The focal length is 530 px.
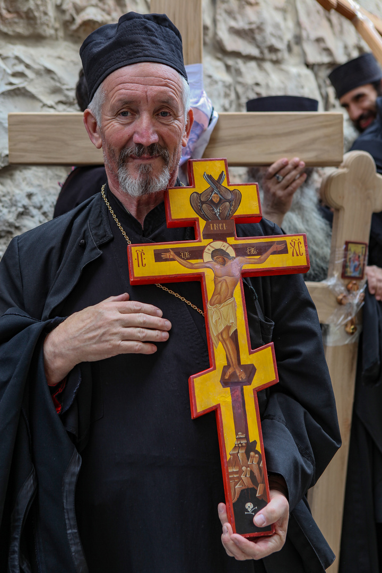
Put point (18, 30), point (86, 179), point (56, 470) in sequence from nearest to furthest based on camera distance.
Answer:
point (56, 470), point (86, 179), point (18, 30)

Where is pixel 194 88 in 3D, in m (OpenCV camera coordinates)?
(0.01, -0.62, 1.68)

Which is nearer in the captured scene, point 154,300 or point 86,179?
point 154,300

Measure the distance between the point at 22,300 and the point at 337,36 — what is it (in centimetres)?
290

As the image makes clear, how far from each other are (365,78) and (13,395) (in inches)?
100

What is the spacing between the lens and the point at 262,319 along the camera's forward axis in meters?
1.19

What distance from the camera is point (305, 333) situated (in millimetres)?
1217

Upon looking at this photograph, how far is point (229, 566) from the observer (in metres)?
1.13

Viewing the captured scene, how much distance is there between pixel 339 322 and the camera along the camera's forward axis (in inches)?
78.4

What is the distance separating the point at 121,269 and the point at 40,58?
1.50 meters

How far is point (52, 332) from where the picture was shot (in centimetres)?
111

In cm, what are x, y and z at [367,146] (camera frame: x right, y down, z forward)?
(83, -66, 251)

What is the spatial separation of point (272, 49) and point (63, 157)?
1.80 meters

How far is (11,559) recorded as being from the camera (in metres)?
1.04

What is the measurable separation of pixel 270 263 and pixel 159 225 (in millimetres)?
278

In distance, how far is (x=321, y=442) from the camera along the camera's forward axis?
118 centimetres

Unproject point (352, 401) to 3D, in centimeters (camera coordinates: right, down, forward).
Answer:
(62, 44, 204)

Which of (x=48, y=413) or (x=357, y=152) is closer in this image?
(x=48, y=413)

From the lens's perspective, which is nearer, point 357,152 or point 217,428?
point 217,428

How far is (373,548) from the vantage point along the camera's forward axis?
2.06 meters

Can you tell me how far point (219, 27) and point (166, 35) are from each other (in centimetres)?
178

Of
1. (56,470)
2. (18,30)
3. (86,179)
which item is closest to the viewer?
(56,470)

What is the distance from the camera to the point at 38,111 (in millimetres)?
2293
